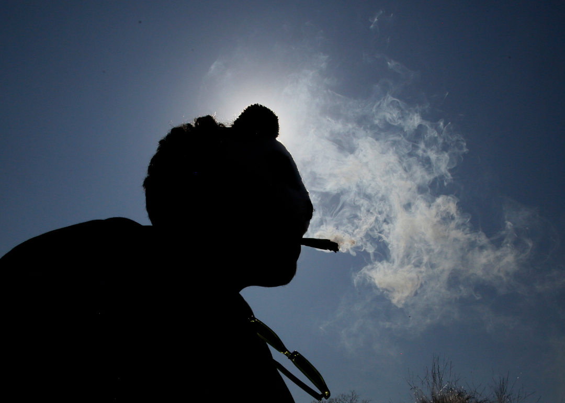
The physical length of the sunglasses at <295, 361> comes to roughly 5 in.
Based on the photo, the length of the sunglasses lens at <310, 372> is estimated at 3 in.
